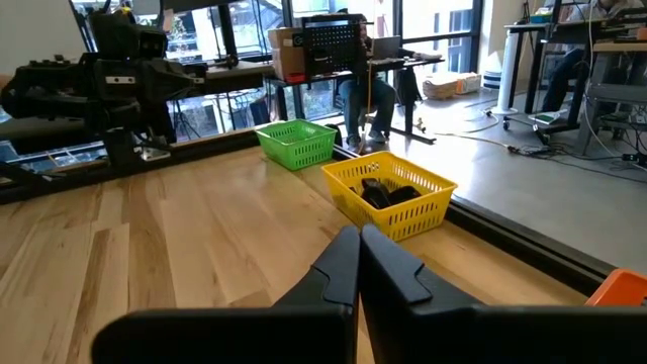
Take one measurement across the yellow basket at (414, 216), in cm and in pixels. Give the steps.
Real size ≈ 17.2 cm
Edges: (324, 166), (441, 221)
Size in the image = √((441 − 324)² + (221 − 166)²) = 129 px
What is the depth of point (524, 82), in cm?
399.7
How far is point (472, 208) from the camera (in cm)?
40.4
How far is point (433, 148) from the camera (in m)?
3.04
